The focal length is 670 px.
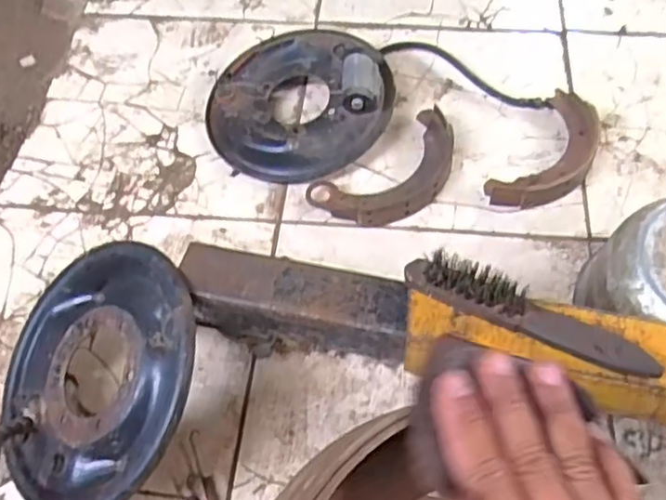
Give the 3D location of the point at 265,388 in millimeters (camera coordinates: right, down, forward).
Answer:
(-78, 158, 767)

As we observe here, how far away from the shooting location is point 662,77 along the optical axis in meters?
0.98

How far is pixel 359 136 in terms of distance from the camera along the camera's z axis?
35.75 inches

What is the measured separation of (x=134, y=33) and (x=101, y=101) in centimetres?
15.0

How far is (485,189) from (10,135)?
0.69 m

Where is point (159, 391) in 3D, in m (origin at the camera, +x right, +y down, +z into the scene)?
(-0.162, 0.132, 0.627)

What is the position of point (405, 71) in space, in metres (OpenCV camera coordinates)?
(0.111, -0.273, 1.015)

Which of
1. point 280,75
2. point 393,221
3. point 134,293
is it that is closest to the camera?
point 134,293

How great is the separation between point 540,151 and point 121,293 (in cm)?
58.1

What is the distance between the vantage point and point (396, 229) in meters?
0.87

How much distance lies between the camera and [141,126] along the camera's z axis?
0.99 m

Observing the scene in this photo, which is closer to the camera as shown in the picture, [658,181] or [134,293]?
[134,293]

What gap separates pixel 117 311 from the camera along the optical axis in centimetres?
68.6

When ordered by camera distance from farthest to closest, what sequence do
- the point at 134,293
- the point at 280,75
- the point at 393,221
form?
the point at 280,75
the point at 393,221
the point at 134,293

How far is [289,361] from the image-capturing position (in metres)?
0.78

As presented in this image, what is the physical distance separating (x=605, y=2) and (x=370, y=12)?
38.5 cm

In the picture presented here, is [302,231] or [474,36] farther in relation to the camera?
[474,36]

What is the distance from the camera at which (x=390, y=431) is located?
0.890ft

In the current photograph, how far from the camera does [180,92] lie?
102.0 cm

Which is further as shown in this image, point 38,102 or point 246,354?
point 38,102

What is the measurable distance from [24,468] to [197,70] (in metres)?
0.62

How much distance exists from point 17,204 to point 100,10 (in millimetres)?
397

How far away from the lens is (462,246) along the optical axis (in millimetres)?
854
